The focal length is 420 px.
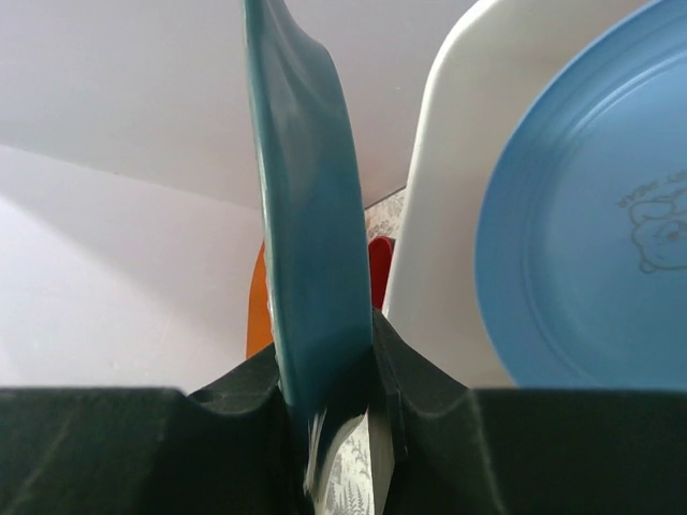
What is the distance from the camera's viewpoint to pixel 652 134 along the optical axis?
19.4 cm

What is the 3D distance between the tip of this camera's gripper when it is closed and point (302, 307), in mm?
63

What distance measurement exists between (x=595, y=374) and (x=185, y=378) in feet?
3.072

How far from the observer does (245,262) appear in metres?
1.039

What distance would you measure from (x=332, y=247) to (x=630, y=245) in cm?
17.1

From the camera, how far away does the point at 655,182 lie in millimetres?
191

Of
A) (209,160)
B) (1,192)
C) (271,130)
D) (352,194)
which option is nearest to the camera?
(271,130)

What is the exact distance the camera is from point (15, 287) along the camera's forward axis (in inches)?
34.21

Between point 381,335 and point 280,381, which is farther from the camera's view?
point 381,335

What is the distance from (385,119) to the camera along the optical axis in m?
0.526

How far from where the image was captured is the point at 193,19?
0.401 m

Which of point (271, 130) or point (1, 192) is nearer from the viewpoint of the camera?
point (271, 130)

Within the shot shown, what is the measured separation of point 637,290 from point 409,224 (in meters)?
0.141

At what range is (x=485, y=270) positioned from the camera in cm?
24.9

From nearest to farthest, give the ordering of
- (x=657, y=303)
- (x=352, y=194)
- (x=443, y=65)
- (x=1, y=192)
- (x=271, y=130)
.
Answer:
(x=271, y=130)
(x=352, y=194)
(x=657, y=303)
(x=443, y=65)
(x=1, y=192)

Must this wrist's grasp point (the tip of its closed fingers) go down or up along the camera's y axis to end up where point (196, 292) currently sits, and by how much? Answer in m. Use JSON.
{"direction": "down", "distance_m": 0.052}

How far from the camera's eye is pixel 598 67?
20.9 centimetres

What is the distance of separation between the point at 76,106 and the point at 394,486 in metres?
0.763

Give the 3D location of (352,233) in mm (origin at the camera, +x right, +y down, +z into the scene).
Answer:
(2, -7, 101)

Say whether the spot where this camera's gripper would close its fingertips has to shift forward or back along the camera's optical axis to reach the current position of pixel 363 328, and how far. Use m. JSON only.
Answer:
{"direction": "back", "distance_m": 0.045}

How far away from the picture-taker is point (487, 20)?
0.864 ft

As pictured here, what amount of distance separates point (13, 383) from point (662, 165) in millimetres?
1091

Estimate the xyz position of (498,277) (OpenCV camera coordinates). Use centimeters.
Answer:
(9.0, 0.9, 24.5)

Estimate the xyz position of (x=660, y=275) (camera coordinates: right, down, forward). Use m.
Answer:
(0.139, 0.006, 0.183)

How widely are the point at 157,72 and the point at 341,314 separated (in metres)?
0.522

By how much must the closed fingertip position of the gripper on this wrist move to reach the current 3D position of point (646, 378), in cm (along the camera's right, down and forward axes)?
(13.0, 3.0, 2.7)

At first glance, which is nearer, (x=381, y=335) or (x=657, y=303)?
(x=381, y=335)
